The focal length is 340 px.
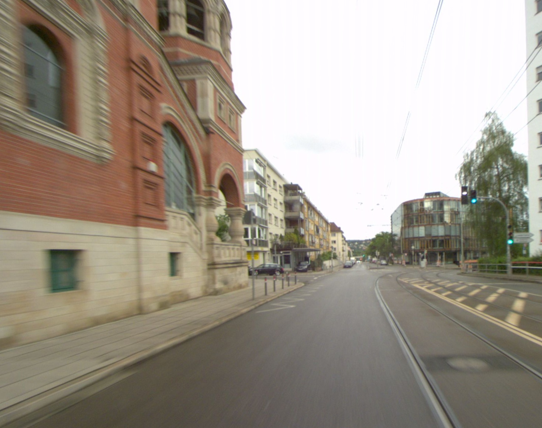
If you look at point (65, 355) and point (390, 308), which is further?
point (390, 308)

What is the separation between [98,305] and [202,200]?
285 inches

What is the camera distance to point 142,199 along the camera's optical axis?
1177cm

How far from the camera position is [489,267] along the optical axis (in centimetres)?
2812

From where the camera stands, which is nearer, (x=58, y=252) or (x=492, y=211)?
(x=58, y=252)

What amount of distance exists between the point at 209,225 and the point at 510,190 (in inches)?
1136

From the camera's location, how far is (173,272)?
1372cm

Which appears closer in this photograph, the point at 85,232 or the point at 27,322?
the point at 27,322

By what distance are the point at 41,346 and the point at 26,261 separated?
1.79m

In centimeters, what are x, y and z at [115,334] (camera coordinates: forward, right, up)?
(874, -359, -296)

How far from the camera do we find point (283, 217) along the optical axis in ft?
186

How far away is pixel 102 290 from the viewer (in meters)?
9.67

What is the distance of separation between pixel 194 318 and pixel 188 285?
150 inches

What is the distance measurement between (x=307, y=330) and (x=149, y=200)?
6.96 m

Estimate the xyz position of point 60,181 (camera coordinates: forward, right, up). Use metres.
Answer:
(9.03, -4.54, 0.61)

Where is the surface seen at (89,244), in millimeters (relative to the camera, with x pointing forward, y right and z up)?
(9486, -4299, -843)

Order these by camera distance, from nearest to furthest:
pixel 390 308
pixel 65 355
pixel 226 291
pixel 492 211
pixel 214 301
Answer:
pixel 65 355, pixel 390 308, pixel 214 301, pixel 226 291, pixel 492 211

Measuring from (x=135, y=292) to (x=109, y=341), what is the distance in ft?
9.12

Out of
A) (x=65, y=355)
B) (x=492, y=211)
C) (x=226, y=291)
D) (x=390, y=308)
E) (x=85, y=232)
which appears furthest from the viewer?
(x=492, y=211)

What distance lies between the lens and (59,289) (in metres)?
9.08

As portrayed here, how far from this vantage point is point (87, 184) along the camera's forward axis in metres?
9.76

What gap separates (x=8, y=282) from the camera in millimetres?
7529

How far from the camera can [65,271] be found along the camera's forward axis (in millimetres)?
9108
